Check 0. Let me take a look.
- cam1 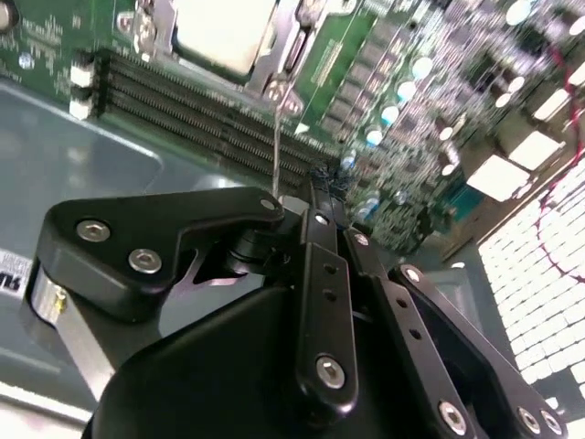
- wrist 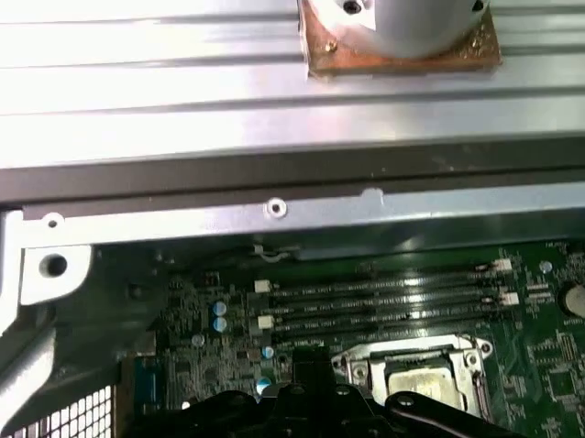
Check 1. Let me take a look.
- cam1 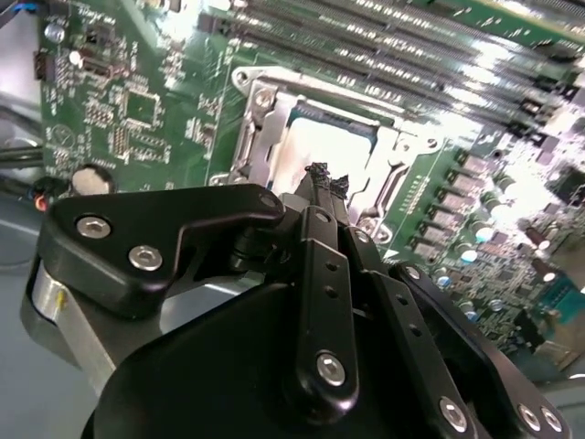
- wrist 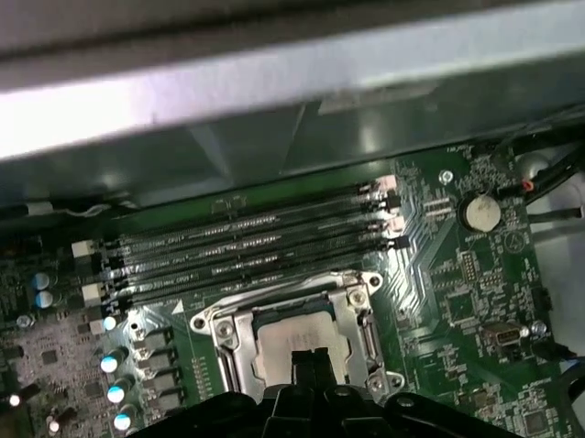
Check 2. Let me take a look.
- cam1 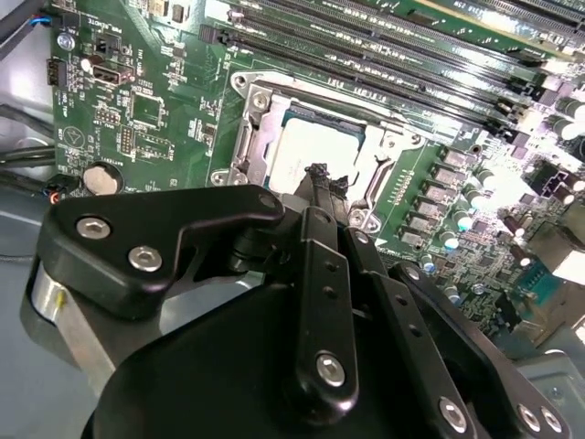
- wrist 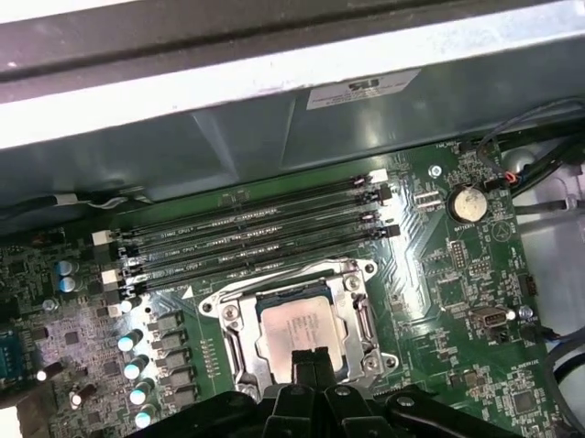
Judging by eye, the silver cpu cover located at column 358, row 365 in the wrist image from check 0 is 21.4 cm from the camera.
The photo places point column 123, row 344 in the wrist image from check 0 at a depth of 14.9 cm.
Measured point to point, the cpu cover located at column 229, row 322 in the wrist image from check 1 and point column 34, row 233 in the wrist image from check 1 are 10.7 cm apart.
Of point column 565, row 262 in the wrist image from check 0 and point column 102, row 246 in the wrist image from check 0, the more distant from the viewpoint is point column 565, row 262 in the wrist image from check 0.
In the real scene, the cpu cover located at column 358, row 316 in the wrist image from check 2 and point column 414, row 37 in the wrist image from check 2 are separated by 16.5 cm, point to point.
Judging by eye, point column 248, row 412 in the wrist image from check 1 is 9.6 cm from the camera.
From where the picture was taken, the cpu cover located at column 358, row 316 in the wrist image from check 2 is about 20.2 cm away.
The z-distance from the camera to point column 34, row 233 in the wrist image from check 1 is 17.9 cm.
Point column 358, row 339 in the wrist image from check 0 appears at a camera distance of 22.1 cm.
